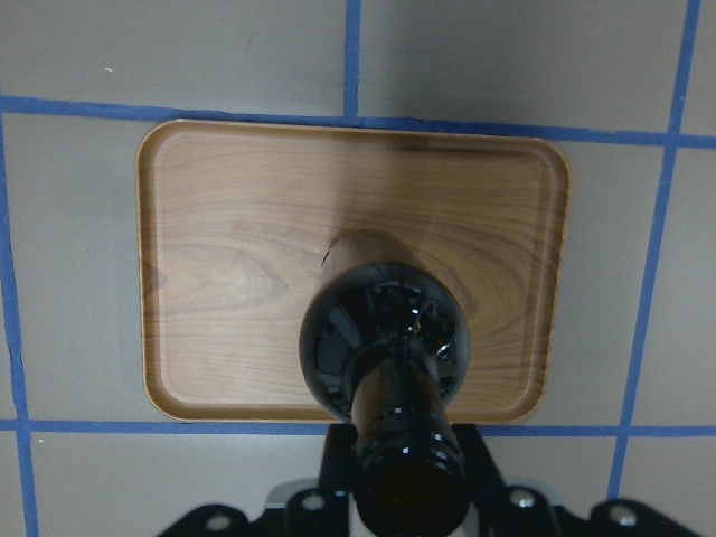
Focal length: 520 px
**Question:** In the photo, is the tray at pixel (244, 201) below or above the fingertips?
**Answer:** In the photo, the tray at pixel (244, 201) is above the fingertips.

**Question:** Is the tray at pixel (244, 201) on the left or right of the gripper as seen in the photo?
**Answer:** That's left.

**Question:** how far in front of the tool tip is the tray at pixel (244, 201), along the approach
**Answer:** Close to 0.222 meters.

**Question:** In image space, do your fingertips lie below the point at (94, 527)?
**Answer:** No.

